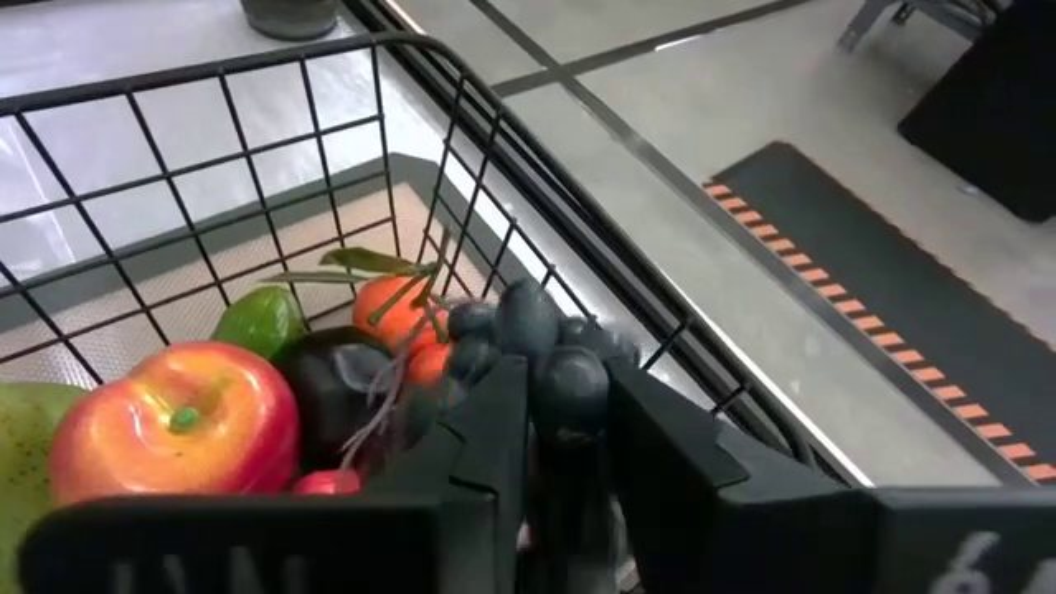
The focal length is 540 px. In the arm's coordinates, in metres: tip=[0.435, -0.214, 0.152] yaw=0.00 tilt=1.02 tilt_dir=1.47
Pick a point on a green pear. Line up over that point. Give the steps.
Green pear: pixel (35, 403)
Going straight down, the gripper lands at: (577, 383)
Gap right in the picture ≈ -0.151 m
Gap up in the picture ≈ 0.020 m, after correcting for the viewing angle (in raw pixels, the point is below the landing spot)
Picture right, in the arm's axes = (cos(yaw), sin(yaw)) = (cos(0.00), sin(0.00)) = (1.000, 0.000)
Picture up, in the arm's axes = (-sin(yaw), cos(yaw)) = (0.000, 1.000)
Move = gap right × picture right + gap up × picture up = -0.151 × (1.000, 0.000) + 0.020 × (0.000, 1.000) = (-0.151, 0.020) m
Goal = tip + move = (0.435, -0.214) + (-0.151, 0.020) = (0.284, -0.194) m
Distance to move = √((-0.151)² + 0.020²) = 0.152 m
Lined up already (within 0.02 m)? 0.152 ≥ 0.02, so no
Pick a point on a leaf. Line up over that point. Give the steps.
Leaf: pixel (357, 258)
Going straight down, the gripper lands at: (577, 383)
Gap right in the picture ≈ -0.073 m
Gap up in the picture ≈ 0.112 m
Picture right, in the arm's axes = (cos(yaw), sin(yaw)) = (cos(0.00), sin(0.00)) = (1.000, 0.000)
Picture up, in the arm's axes = (-sin(yaw), cos(yaw)) = (0.000, 1.000)
Move = gap right × picture right + gap up × picture up = -0.073 × (1.000, 0.000) + 0.112 × (0.000, 1.000) = (-0.073, 0.112) m
Goal = tip + move = (0.435, -0.214) + (-0.073, 0.112) = (0.362, -0.102) m
Distance to move = √((-0.073)² + 0.112²) = 0.134 m
Lined up already (within 0.02 m)? 0.134 ≥ 0.02, so no
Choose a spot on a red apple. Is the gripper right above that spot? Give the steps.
Red apple: pixel (182, 429)
Going straight down, the gripper lands at: (577, 383)
Gap right in the picture ≈ -0.097 m
Gap up in the picture ≈ 0.007 m, after correcting for the viewing angle (in raw pixels, the point is below the landing spot)
Picture right, in the arm's axes = (cos(yaw), sin(yaw)) = (cos(0.00), sin(0.00)) = (1.000, 0.000)
Picture up, in the arm's axes = (-sin(yaw), cos(yaw)) = (0.000, 1.000)
Move = gap right × picture right + gap up × picture up = -0.097 × (1.000, 0.000) + 0.007 × (0.000, 1.000) = (-0.097, 0.007) m
Goal = tip + move = (0.435, -0.214) + (-0.097, 0.007) = (0.338, -0.207) m
Distance to move = √((-0.097)² + 0.007²) = 0.097 m
Lined up (within 0.02 m)? 0.097 ≥ 0.02, so no
